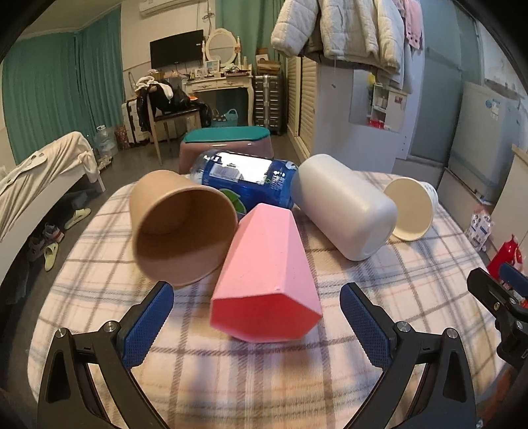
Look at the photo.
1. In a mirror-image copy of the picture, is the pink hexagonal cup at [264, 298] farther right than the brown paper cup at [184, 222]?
No
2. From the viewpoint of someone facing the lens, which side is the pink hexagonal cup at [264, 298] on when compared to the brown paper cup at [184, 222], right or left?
Left
